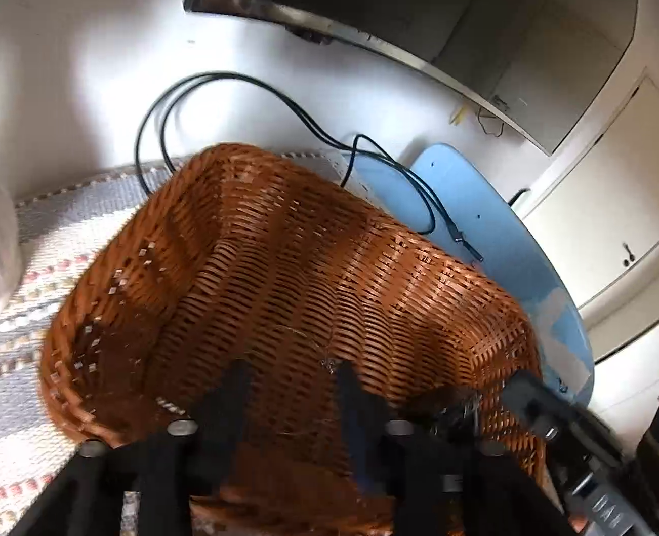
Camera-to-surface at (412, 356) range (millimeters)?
about 215 mm
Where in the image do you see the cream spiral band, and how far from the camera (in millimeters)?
not in the image
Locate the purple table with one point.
purple table not found
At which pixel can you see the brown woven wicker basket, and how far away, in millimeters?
(279, 285), 201 mm
